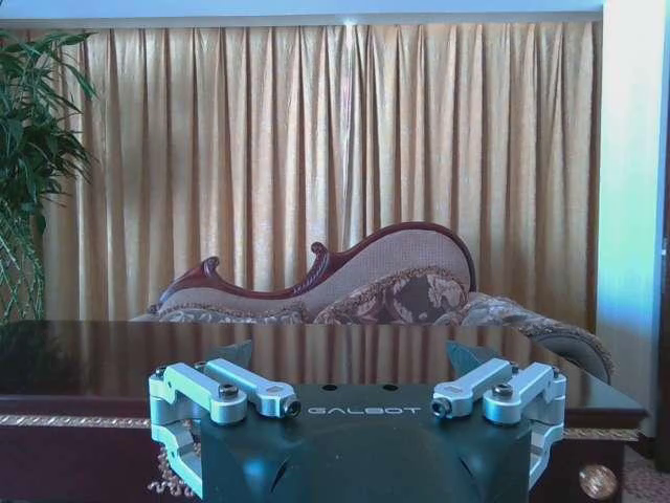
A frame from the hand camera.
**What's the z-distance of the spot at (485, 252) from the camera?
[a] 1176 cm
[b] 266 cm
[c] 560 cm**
b

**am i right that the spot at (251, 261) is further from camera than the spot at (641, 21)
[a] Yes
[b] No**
a

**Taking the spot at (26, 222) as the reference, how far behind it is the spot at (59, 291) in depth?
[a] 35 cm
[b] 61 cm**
b

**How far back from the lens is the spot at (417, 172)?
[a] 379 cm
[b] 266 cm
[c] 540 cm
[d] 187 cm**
b

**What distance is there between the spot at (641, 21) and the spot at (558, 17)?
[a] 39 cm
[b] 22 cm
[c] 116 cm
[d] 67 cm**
d

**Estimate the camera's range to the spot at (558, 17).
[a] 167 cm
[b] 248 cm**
b

